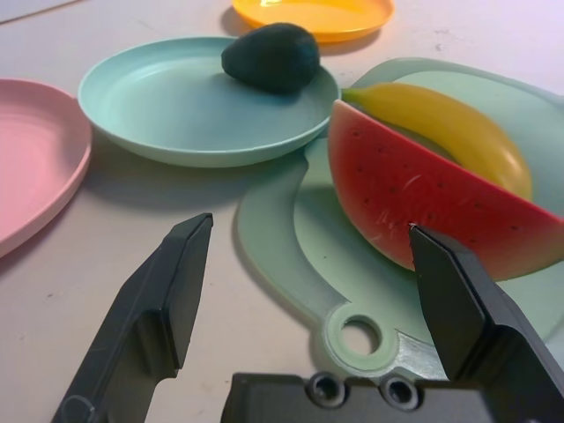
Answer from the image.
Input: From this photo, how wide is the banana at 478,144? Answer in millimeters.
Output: I'd say 34 mm.
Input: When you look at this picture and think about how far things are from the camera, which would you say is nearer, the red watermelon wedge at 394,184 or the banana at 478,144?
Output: I'd say the red watermelon wedge.
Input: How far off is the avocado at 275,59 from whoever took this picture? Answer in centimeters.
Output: I'd say 27.2 cm.
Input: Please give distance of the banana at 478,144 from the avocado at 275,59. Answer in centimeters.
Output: Around 16.0 cm, point to point.
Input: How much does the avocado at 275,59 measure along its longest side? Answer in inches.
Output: My estimate is 3.3 in.
